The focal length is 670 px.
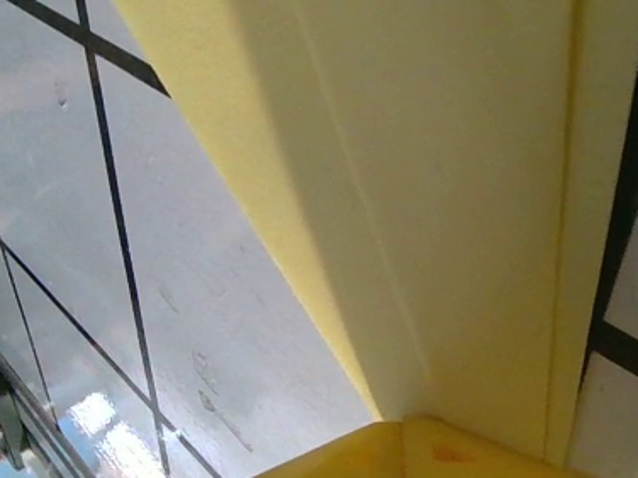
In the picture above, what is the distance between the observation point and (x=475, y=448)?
79 mm

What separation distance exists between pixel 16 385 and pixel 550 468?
32.3 centimetres

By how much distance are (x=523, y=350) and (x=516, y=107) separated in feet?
0.090

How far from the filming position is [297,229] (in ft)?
0.311

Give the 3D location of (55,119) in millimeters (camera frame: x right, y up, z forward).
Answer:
(-58, 26, 153)

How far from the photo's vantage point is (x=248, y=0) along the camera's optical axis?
0.272 ft

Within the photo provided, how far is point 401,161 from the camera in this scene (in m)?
0.074

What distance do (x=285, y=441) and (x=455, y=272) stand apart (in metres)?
0.067

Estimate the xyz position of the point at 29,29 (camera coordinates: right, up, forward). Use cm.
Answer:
(-6.0, 4.4, 14.3)

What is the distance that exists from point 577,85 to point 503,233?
0.019 metres

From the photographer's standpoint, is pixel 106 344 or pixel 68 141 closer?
pixel 68 141

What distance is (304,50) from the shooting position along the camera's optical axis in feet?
0.258

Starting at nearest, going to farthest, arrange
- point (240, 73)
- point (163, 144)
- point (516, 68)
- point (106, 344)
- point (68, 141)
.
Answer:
1. point (516, 68)
2. point (240, 73)
3. point (163, 144)
4. point (68, 141)
5. point (106, 344)

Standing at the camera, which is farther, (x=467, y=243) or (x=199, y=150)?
(x=199, y=150)

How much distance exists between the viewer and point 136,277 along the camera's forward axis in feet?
0.504

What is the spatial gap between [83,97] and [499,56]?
99 mm

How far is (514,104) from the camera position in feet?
0.196

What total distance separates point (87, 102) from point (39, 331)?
5.57 inches

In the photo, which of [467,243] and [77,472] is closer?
[467,243]

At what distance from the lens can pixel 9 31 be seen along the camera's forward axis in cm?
15.2

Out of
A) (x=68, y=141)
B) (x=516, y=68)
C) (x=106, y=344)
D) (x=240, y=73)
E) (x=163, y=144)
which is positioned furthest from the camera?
(x=106, y=344)

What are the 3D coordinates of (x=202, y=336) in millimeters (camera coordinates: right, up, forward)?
(-23, -19, 138)

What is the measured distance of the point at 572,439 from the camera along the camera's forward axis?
0.234 feet
